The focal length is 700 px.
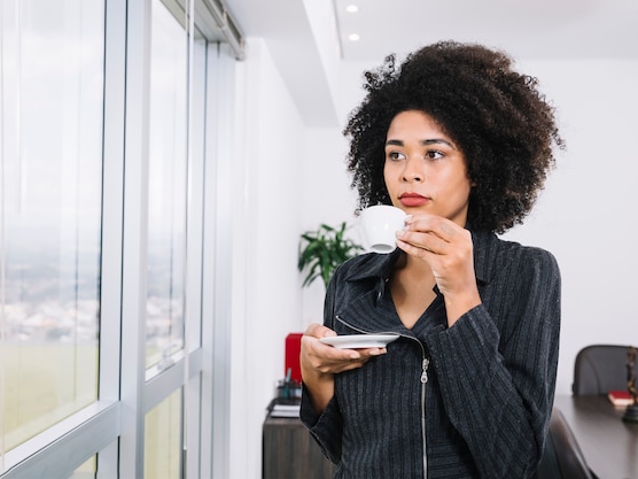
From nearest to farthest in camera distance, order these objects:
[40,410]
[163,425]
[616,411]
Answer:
[40,410] < [163,425] < [616,411]

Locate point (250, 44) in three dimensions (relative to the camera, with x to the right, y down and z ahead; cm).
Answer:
(-32, -91, 328)

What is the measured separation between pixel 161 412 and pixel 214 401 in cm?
64

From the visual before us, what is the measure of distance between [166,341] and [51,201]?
1010 mm

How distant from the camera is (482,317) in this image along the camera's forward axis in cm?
108

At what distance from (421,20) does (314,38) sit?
1625 millimetres

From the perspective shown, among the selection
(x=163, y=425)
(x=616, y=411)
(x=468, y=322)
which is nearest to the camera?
(x=468, y=322)

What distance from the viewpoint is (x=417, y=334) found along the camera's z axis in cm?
118

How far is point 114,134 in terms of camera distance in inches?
76.6

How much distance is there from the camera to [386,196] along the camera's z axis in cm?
150

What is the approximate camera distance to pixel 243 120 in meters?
3.16

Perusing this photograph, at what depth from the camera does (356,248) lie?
5.25m

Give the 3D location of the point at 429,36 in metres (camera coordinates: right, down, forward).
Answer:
(0.79, -1.46, 5.05)

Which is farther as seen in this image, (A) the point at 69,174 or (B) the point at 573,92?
(B) the point at 573,92

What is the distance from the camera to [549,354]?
44.1 inches

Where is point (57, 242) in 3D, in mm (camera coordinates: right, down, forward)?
(-605, 8, 1634)

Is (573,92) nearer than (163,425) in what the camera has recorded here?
No

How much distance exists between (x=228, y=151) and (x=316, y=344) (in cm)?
201

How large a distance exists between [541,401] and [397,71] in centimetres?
74

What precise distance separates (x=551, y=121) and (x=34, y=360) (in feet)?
3.87

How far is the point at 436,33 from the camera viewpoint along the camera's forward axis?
5006 mm

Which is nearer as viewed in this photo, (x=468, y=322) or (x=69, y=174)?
(x=468, y=322)

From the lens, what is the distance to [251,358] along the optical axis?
3176 millimetres
